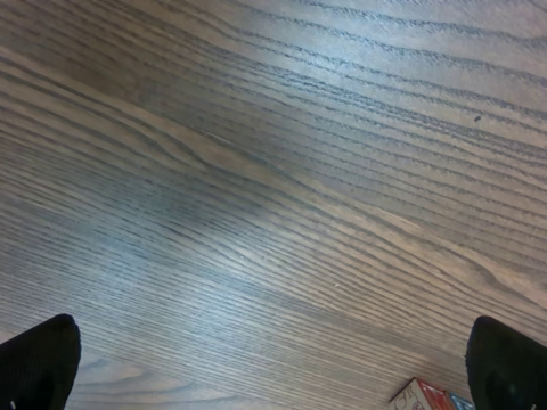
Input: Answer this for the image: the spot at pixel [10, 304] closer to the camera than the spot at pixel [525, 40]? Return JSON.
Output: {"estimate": false}
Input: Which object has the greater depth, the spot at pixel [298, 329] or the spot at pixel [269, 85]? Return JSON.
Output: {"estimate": "spot at pixel [298, 329]"}
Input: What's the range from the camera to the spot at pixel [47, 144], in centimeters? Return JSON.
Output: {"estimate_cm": 18}
